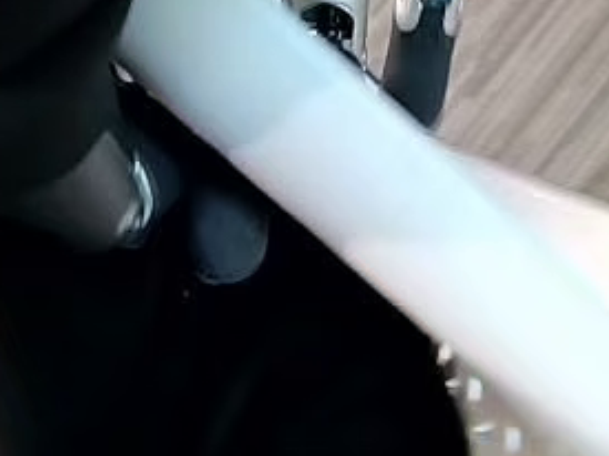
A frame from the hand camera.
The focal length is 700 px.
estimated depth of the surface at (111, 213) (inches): 4
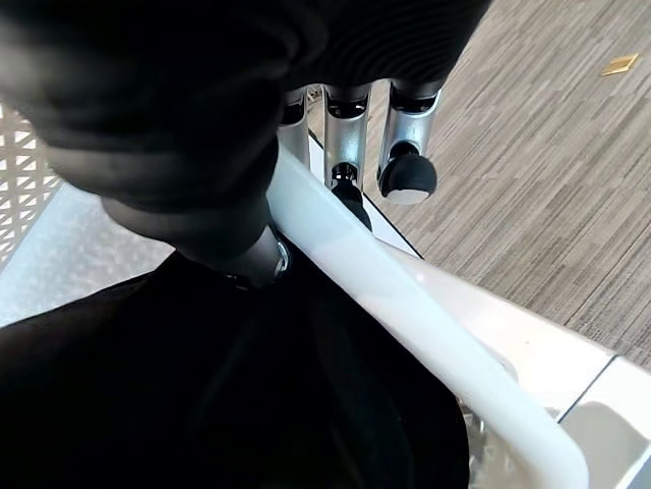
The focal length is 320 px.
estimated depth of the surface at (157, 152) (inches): 2
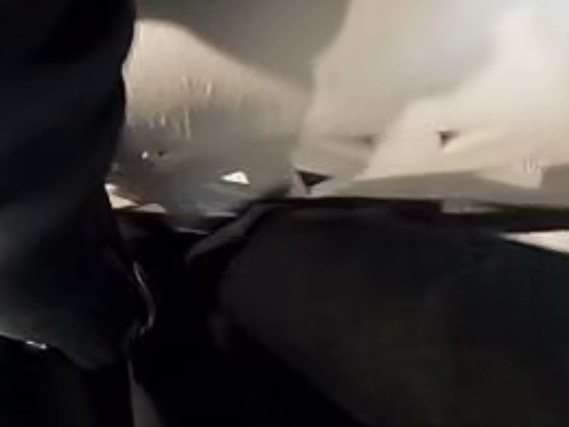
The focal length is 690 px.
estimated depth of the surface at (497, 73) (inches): 4
